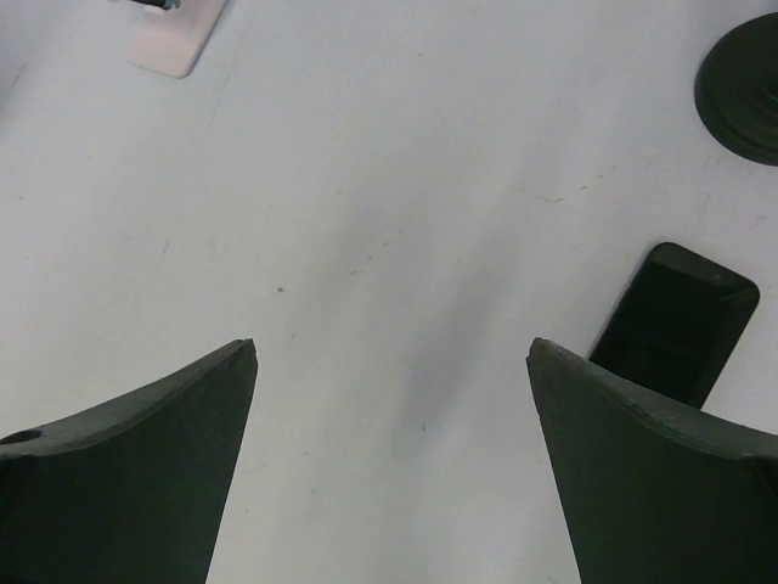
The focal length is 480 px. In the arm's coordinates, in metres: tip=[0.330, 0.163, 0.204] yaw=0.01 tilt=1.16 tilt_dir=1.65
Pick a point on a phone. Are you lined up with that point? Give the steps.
Phone: at (669, 340)
Where the gripper would land if lowered straight down: (433, 389)
Offset right in the image: about 0.151 m
Offset up in the image: about 0.028 m
Image right, in the arm's axes = (cos(yaw), sin(yaw)) = (cos(0.01), sin(0.01)) = (1.000, 0.010)
Image up, in the arm's axes = (-sin(yaw), cos(yaw)) = (-0.010, 1.000)
Move = offset right * image right + offset up * image up = 0.151 * (1.000, 0.010) + 0.028 * (-0.010, 1.000) = (0.151, 0.030) m
New position = tip + move = (0.330, 0.163) + (0.151, 0.030) = (0.481, 0.193) m
Length of the move = sqrt(0.151^2 + 0.030^2) = 0.154 m
Lined up (within 0.02 m)? 0.154 >= 0.02, so no
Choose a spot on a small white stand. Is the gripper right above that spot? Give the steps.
Small white stand: at (168, 43)
Where the gripper would land if lowered straight down: (433, 389)
Offset right in the image: about -0.224 m
Offset up in the image: about 0.298 m
Image right, in the arm's axes = (cos(yaw), sin(yaw)) = (cos(0.01), sin(0.01)) = (1.000, 0.010)
Image up, in the arm's axes = (-sin(yaw), cos(yaw)) = (-0.010, 1.000)
Move = offset right * image right + offset up * image up = -0.224 * (1.000, 0.010) + 0.298 * (-0.010, 1.000) = (-0.227, 0.296) m
New position = tip + move = (0.330, 0.163) + (-0.227, 0.296) = (0.103, 0.459) m
Length of the move = sqrt((-0.227)^2 + 0.296^2) = 0.373 m
Lined up (within 0.02 m)? 0.373 >= 0.02, so no
